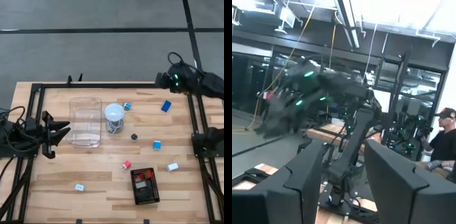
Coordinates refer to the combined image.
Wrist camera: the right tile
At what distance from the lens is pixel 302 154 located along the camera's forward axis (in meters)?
0.083

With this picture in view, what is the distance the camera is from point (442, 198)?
49mm

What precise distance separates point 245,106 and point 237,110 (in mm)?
260

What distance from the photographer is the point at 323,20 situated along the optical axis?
490.8cm

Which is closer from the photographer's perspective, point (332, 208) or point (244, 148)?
point (332, 208)

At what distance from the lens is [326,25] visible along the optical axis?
490.9 centimetres

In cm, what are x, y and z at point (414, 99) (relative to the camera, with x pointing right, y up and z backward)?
(157.2, 27.1, -466.6)

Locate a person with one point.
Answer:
(447, 140)

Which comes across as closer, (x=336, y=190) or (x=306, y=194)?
(x=306, y=194)

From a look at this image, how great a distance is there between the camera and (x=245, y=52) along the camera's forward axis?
5085 mm

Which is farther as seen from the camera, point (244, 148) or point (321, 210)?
point (244, 148)

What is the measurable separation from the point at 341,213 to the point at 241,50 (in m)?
5.483

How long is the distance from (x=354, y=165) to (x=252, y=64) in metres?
5.197

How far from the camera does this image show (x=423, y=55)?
15.223ft

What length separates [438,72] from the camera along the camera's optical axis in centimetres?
465.2

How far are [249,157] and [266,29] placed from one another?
10.930 ft

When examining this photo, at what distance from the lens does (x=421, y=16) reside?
3.919 metres

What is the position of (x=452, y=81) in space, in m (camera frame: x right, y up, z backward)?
(2.260, 0.644, -4.400)
